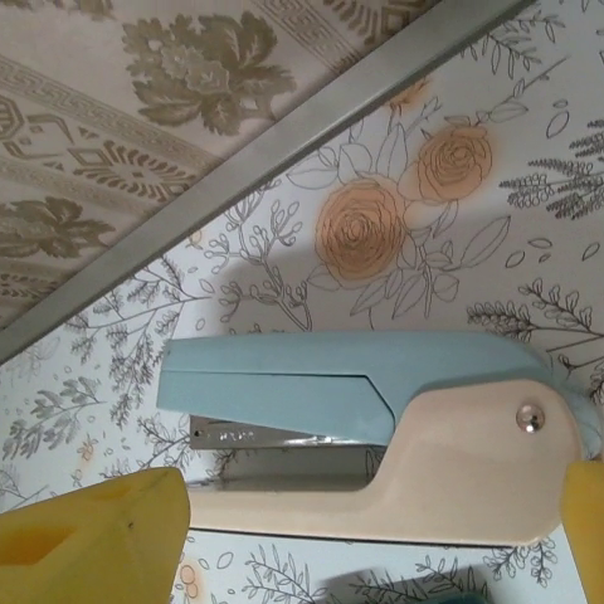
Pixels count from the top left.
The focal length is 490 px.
**Question:** How much reach is still needed along the approach axis to get level with the metal frame rail at pixel (278, 140)?
**Answer:** 150 mm.

**Question:** Which way and how far, horizontally and vertically, to line the fingers up with the metal frame rail at pixel (278, 140)?
**Answer:** Left 38 mm / up 46 mm.

